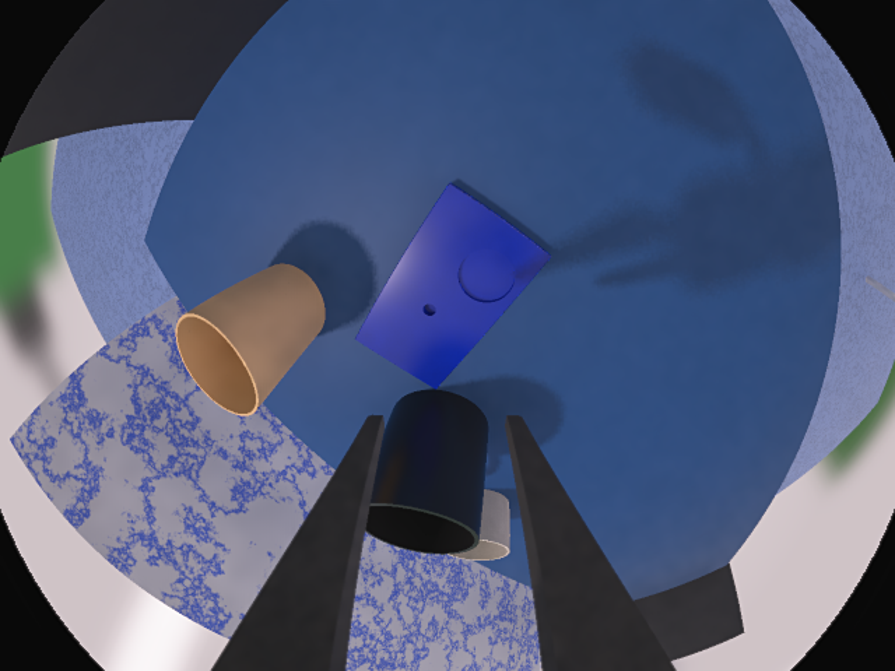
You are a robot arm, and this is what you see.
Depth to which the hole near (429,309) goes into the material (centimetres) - 0.5 centimeters
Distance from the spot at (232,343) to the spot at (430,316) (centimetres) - 12.1 centimeters
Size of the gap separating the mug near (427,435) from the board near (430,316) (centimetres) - 0.7 centimeters
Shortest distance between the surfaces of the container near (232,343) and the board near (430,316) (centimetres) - 3.0 centimeters
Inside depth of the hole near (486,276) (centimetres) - 0.3 centimeters
